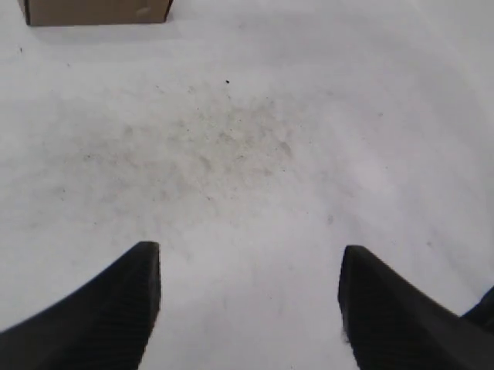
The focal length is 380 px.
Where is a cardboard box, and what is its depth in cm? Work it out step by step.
Location: (40, 11)
Endpoints: (24, 12), (167, 12)
Apparent size = 167 - 24 = 143 px
Real size: about 14.8 cm
Distance from the camera = focal length * real size / apparent size = 380 * 14.8 / 143 = 39.3 cm
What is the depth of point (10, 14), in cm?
37.8
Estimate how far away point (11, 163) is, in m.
0.303
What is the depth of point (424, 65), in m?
0.641
